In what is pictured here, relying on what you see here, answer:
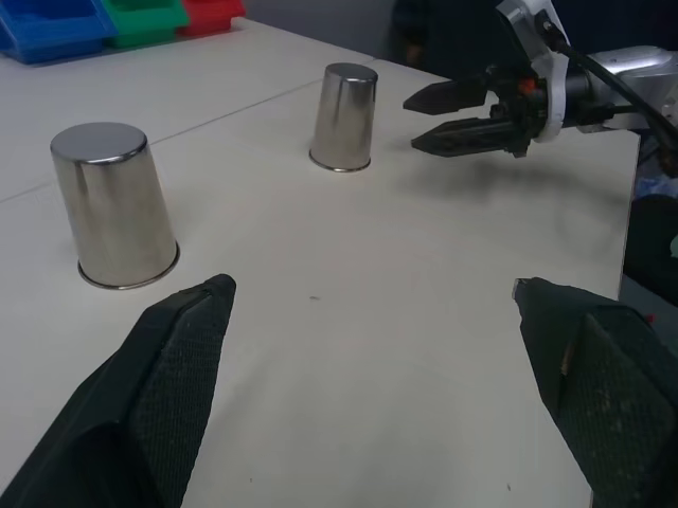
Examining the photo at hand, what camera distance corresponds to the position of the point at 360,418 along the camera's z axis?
19.5 cm

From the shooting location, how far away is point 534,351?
91 mm

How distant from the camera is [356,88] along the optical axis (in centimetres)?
34.9

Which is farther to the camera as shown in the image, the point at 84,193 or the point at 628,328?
the point at 84,193

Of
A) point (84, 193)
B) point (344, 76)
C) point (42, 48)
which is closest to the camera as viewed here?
point (84, 193)

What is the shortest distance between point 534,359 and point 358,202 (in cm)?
26.3

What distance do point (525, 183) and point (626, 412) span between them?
379 millimetres

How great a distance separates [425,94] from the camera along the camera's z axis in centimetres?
37.3

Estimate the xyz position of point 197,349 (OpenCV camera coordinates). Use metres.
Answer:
(-0.027, 0.018, 0.080)

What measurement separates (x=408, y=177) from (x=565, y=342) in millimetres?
320

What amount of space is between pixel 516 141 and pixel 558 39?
7.1 cm

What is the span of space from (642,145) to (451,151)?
0.386m

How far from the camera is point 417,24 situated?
854 mm

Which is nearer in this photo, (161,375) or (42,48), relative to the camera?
(161,375)

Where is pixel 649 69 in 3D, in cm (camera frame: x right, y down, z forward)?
(22.5, -13.5, 29.8)

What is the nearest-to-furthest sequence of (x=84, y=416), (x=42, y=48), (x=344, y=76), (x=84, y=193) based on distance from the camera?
(x=84, y=416) < (x=84, y=193) < (x=344, y=76) < (x=42, y=48)

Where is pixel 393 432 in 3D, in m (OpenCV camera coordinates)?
(0.025, 0.081, 0.191)

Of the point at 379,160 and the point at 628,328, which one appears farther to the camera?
the point at 379,160

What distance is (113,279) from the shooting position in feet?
0.781

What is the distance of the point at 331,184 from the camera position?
0.359 metres

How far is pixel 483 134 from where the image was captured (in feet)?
1.014

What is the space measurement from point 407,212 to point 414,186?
0.043m

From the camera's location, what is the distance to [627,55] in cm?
30.7
